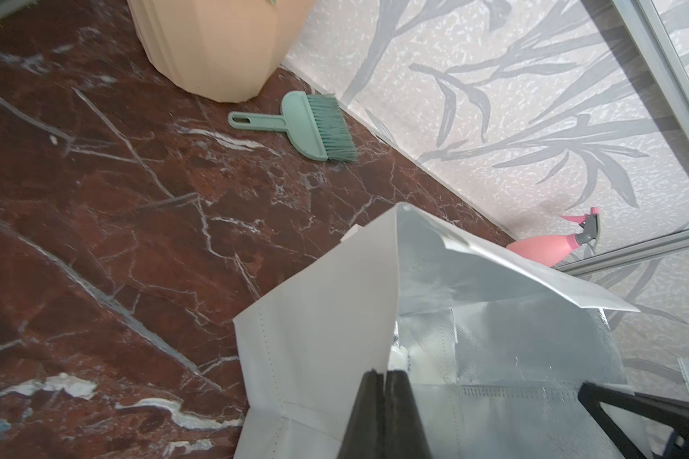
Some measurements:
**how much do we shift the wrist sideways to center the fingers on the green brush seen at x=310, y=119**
Around 12.3 centimetres to the left.

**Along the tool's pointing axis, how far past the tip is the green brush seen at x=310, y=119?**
42.5 centimetres.

